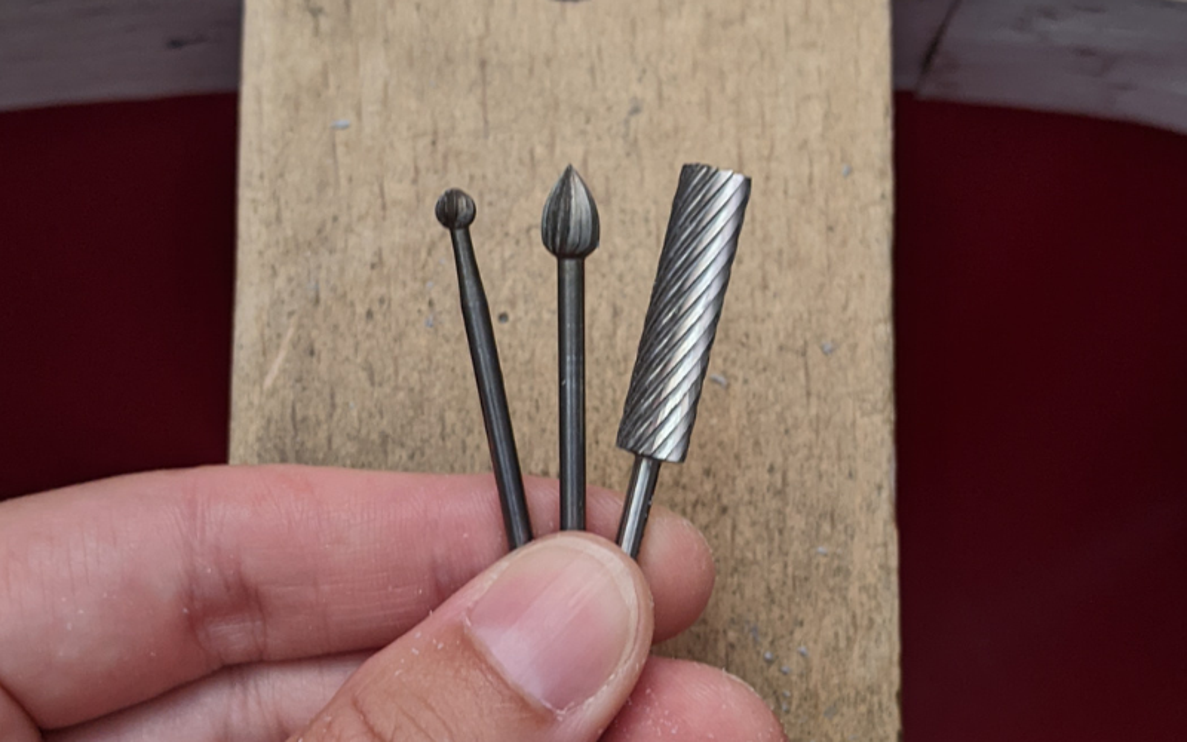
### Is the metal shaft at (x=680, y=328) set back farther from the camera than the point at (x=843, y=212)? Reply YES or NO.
NO

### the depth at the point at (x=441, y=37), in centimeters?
14.5

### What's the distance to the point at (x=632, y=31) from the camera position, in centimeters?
14.5

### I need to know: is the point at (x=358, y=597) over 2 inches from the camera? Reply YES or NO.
YES

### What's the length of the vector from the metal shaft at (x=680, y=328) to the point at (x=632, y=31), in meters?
0.045

